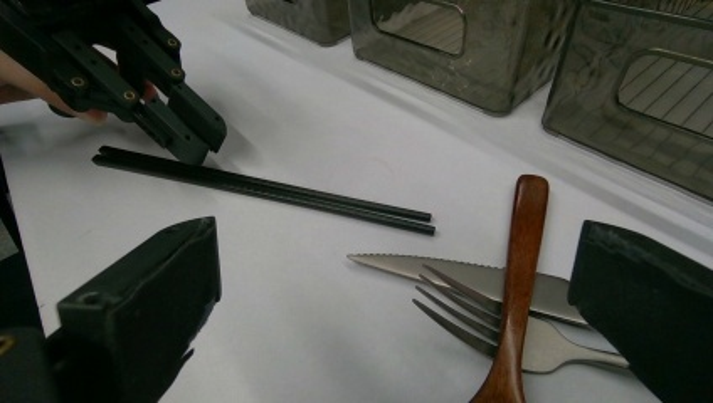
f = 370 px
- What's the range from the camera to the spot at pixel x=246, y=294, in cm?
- 17.3 cm, roughly.
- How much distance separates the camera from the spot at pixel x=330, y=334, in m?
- Around 0.154 m.
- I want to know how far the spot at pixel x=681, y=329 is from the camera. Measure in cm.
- Its depth is about 6.3 cm.
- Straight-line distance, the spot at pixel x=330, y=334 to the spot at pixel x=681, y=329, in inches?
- That's roughly 4.6 in.
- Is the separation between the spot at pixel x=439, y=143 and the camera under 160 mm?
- No.
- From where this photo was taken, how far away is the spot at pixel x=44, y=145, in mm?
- It's about 286 mm away.
